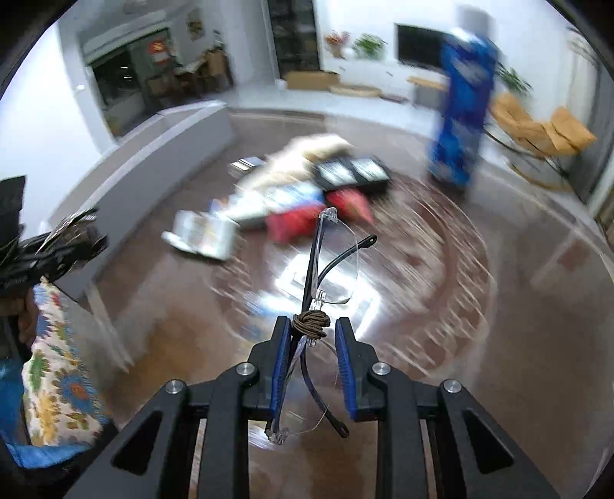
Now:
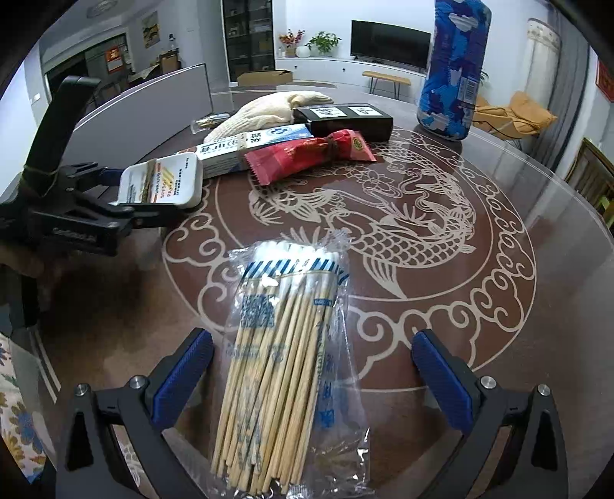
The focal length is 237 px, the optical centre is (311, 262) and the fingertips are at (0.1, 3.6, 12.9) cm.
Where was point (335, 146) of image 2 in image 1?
[337, 210]
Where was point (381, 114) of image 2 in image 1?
[383, 172]
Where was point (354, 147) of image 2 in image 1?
[353, 211]
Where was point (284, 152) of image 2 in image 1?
[295, 218]
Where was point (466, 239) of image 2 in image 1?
[423, 301]
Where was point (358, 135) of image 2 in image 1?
[359, 197]
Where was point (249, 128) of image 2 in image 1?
[271, 184]
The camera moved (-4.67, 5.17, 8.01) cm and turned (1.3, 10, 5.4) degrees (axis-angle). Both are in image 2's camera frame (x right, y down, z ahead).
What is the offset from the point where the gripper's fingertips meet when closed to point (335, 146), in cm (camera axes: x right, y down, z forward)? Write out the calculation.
Match in image 1: (337, 210)
Lens distortion: too large to triangulate
Depth ≈ 19.8 cm
Right of the camera ≈ 2.2 cm
Down from the camera ≈ -10.7 cm
Offset = (right, down, depth) - fingertips = (2.2, -10.7, 19.8) - (0.1, 3.6, 12.9) = (2.1, -14.3, 6.9) cm
Between the fingers? no
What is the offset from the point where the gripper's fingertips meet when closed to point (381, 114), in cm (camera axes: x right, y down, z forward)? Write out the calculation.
Match in image 1: (383, 172)
Lens distortion: too large to triangulate
Depth ≈ 22.6 cm
Right of the camera ≈ 8.0 cm
Down from the camera ≈ -17.1 cm
Offset = (right, down, depth) - fingertips = (8.0, -17.1, 22.6) - (0.1, 3.6, 12.9) = (7.9, -20.7, 9.7) cm
Between the fingers? no
